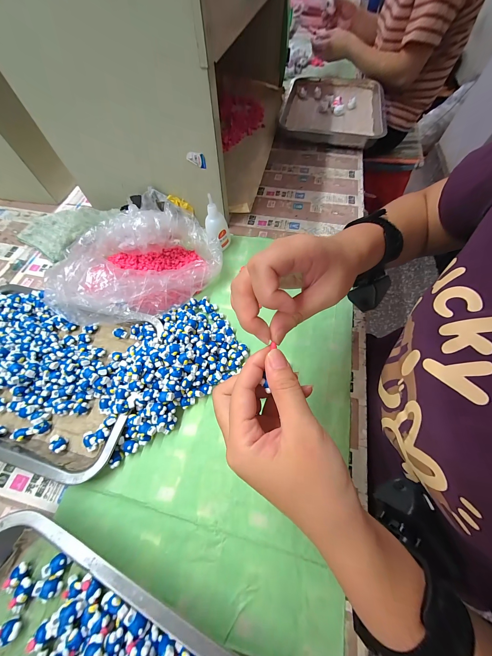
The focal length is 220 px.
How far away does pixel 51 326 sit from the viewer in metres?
0.334

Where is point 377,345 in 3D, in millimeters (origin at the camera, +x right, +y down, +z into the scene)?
(218, 28, 372)

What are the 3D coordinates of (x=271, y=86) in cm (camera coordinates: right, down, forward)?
(6.5, -63.1, 58.7)

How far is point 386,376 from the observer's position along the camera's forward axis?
0.236 m

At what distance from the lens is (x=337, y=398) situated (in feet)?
0.933

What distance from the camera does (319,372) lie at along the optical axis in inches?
11.86

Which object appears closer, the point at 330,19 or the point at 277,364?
the point at 277,364

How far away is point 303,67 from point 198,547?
108.6 centimetres

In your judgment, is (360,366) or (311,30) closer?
(360,366)

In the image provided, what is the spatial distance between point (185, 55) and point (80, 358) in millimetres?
385

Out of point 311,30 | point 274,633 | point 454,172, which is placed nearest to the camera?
point 274,633

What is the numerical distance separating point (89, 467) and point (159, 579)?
0.129 m

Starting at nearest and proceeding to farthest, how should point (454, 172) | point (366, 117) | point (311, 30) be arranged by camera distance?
point (454, 172), point (366, 117), point (311, 30)

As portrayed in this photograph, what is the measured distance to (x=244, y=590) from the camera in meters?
0.211

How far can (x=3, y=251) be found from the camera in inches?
17.02

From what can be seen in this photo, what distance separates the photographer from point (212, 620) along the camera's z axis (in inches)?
8.03

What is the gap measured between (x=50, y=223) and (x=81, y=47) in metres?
0.281

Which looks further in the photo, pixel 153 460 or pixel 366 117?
pixel 366 117

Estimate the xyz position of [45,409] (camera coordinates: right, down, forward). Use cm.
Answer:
(-25.5, 10.3, 28.5)

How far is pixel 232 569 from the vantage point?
0.710 feet

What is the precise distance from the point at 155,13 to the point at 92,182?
30.7 cm

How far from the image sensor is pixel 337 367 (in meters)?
0.303
